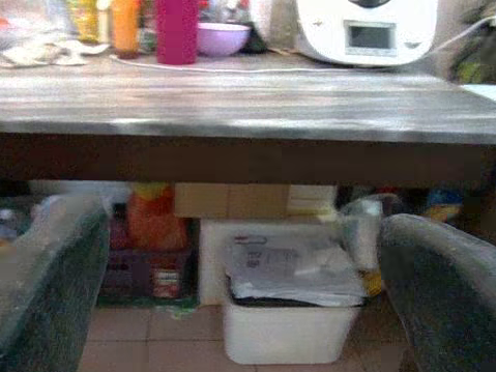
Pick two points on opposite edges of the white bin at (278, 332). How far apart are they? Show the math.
Real size ≈ 28.7 cm
Opposite edges: (224, 328), (344, 339)
Size in the image = √((344 − 224)² + (339 − 328)²) = 121 px
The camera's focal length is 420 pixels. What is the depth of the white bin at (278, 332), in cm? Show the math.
Depth = focal length × real size / size in the image = 420 × 28.7 / 121 = 99.6 cm
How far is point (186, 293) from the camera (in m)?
1.21
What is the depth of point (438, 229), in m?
0.09
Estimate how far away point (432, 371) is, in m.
0.08
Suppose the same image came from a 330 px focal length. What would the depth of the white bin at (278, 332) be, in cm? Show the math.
Depth = focal length × real size / size in the image = 330 × 28.7 / 121 = 78.3 cm
